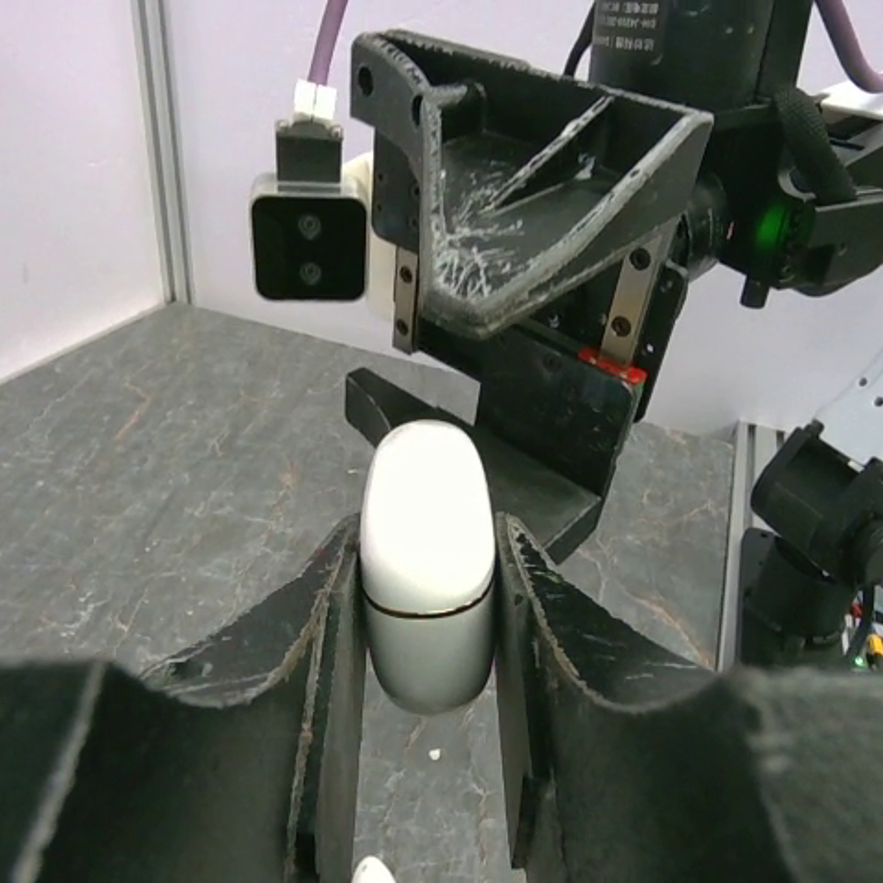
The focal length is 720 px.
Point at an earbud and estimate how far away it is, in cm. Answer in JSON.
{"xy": [425, 541], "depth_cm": 11.2}
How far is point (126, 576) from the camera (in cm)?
51.1
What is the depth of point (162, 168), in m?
0.874
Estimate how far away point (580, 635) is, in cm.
8.8
